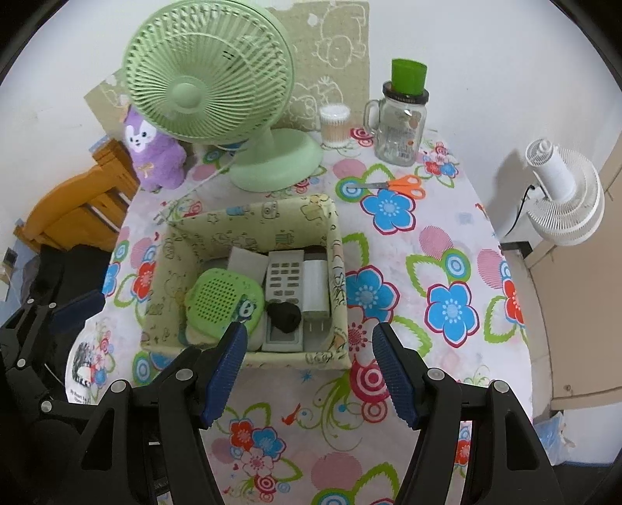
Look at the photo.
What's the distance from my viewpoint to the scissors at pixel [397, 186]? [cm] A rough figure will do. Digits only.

35

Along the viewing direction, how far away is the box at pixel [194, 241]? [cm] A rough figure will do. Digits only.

28

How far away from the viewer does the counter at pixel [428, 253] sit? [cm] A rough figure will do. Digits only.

30

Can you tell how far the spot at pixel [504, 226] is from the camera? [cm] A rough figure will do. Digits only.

54

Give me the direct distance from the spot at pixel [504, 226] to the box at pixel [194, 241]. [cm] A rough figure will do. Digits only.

78

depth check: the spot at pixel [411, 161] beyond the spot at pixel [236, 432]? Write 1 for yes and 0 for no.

1

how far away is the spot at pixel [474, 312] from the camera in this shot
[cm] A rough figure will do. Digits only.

25

